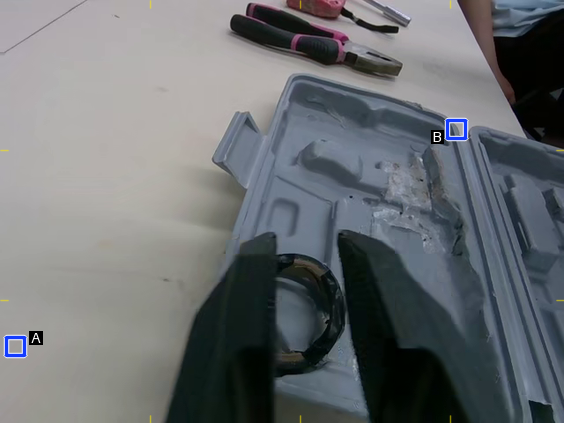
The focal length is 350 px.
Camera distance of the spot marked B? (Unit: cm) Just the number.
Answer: 24.0
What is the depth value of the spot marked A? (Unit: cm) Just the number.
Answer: 12.8
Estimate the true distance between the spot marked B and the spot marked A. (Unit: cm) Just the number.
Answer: 26.9
